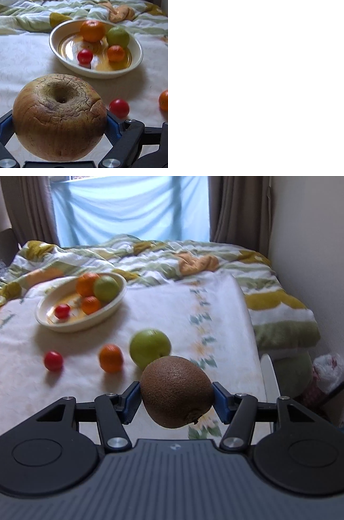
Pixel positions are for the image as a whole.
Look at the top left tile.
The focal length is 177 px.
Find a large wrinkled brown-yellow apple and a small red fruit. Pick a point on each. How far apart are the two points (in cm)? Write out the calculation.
Large wrinkled brown-yellow apple: at (59, 118), depth ≈ 9.9 cm
Small red fruit: at (84, 56), depth ≈ 32.6 cm
Difference in the image plane ≈ 7.3 cm
Depth difference = 32.6 − 9.9 = 22.7 cm
Total distance = √(difference in the image plane² + depth difference²) = √(7.3² + 22.7²) = 23.8 cm
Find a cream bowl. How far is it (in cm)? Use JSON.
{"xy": [59, 35], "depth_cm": 38.6}
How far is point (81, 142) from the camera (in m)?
0.098
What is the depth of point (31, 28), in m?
0.774
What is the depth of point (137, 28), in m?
0.847
